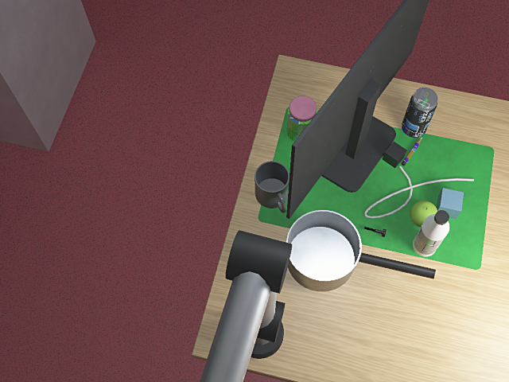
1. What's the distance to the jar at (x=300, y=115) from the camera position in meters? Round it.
1.7 m.
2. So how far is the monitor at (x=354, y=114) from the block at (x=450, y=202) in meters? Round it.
0.3 m.
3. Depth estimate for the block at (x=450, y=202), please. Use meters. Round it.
1.6 m.
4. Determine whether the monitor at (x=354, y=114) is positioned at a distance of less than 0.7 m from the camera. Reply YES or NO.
NO.
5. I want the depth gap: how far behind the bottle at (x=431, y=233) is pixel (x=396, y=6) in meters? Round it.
1.5 m.
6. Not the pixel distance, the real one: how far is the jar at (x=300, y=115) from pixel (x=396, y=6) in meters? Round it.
1.5 m.
